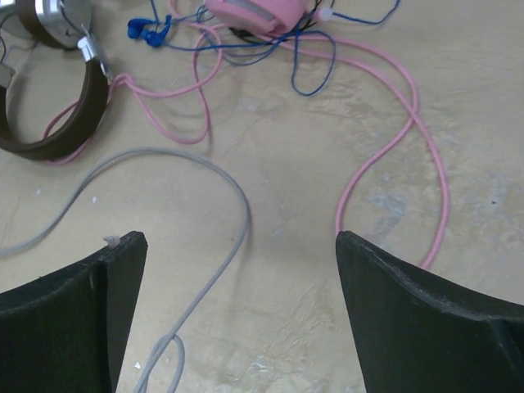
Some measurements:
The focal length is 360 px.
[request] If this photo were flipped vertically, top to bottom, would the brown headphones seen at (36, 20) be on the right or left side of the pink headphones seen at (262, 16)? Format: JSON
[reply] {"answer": "left"}
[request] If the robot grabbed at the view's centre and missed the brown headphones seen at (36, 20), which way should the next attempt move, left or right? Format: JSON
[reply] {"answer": "left"}
